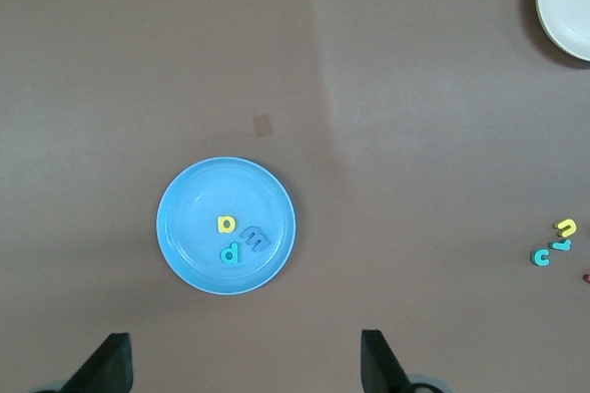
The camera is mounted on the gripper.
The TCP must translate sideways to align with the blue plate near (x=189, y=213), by 111 mm left.
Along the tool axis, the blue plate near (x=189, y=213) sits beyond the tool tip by 405 mm.
